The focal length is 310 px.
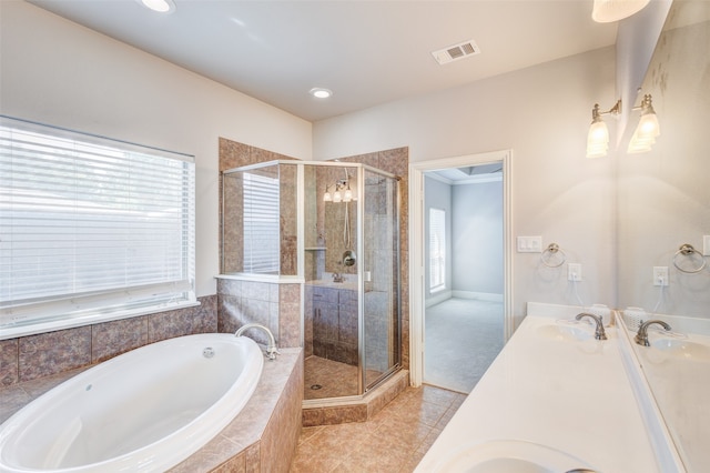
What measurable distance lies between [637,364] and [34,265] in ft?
9.81

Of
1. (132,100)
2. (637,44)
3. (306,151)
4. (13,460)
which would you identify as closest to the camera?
(13,460)

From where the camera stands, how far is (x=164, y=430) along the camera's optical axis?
1.93m

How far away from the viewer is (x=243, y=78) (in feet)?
8.53

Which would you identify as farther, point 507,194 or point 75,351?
point 507,194

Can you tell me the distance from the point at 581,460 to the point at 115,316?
247cm

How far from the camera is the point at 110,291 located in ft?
6.83

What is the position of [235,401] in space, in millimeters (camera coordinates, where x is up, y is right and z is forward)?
(-792, -573, 1507)

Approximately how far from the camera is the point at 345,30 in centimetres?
201

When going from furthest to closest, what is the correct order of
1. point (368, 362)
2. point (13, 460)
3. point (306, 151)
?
1. point (306, 151)
2. point (368, 362)
3. point (13, 460)

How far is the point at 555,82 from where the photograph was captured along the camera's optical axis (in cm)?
229

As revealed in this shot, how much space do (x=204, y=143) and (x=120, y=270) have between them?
3.79 feet

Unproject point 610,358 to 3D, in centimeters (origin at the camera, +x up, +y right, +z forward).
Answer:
(-58, 123, 150)

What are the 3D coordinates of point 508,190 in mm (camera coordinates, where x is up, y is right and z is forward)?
(359, 1199, 2447)

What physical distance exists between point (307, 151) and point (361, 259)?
1.56m

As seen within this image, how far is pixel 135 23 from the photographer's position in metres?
1.94

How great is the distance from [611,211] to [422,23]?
1731mm

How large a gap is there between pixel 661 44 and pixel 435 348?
3.58 m

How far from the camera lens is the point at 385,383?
2723 millimetres

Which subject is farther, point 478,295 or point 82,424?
point 478,295

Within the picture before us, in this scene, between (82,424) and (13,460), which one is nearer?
(13,460)

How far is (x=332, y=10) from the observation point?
6.00ft

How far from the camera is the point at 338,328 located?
9.67ft
